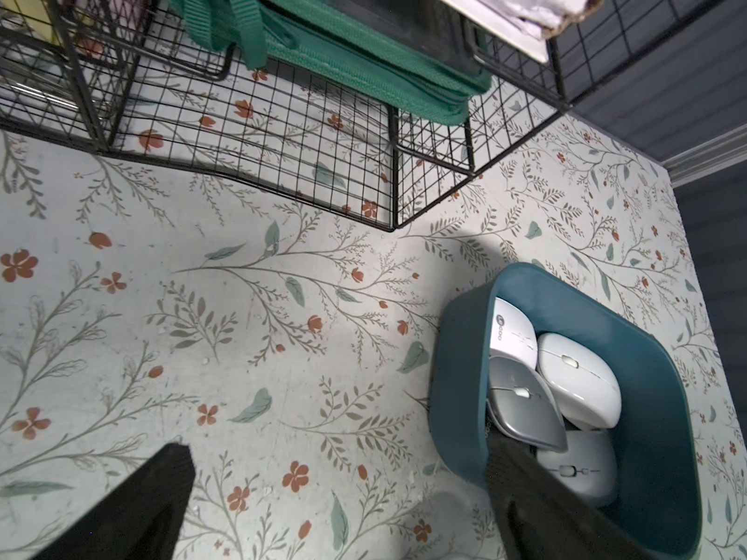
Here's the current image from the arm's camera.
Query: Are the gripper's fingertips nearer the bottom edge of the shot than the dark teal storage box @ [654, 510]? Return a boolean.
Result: False.
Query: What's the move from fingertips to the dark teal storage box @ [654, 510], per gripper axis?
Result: The dark teal storage box @ [654, 510] is 0.270 m right, 0.192 m down and 0.090 m forward.
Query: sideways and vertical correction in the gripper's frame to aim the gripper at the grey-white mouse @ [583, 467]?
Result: The sideways and vertical offset from the gripper's axis to the grey-white mouse @ [583, 467] is 0.212 m right and 0.166 m down.
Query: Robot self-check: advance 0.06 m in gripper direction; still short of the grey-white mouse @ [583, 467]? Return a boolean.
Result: True
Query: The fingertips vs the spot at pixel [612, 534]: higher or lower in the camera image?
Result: In the camera image, the fingertips appear higher than the spot at pixel [612, 534].
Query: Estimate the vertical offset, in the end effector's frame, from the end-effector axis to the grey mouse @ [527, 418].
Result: In the tool frame, the vertical correction needed to align with the grey mouse @ [527, 418] is 0.087 m down.
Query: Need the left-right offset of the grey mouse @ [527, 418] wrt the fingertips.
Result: For the grey mouse @ [527, 418]: 0.131 m right.
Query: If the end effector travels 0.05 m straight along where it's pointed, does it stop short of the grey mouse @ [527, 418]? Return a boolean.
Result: True
